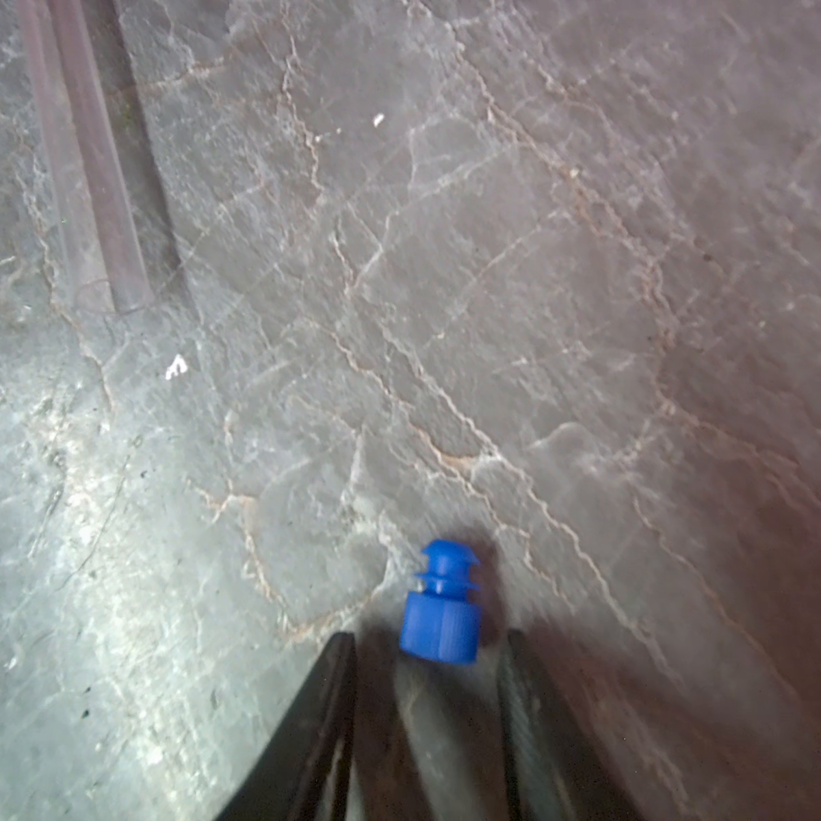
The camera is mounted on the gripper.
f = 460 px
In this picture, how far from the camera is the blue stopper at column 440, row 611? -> 0.088 metres
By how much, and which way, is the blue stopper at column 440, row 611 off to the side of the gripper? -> right by 0.003 metres
